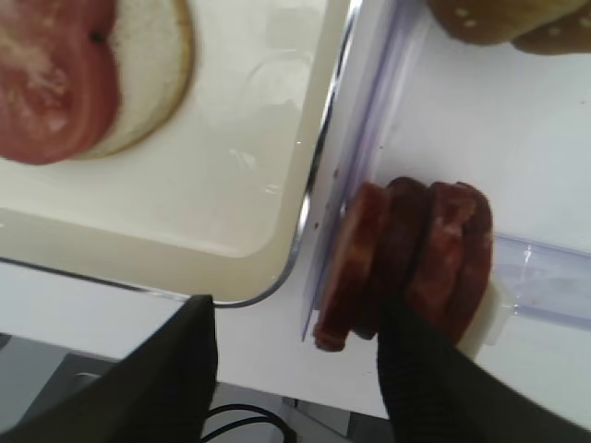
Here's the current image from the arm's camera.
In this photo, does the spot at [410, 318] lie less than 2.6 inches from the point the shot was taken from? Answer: No.
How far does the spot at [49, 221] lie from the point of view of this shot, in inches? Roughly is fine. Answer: Approximately 8 inches.
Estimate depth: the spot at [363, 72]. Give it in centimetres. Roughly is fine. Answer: Approximately 17 centimetres.
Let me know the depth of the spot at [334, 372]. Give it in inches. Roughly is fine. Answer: Approximately 9 inches.
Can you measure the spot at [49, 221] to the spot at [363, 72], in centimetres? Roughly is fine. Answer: Approximately 15 centimetres.
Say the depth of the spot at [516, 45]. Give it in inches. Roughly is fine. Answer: Approximately 5 inches.
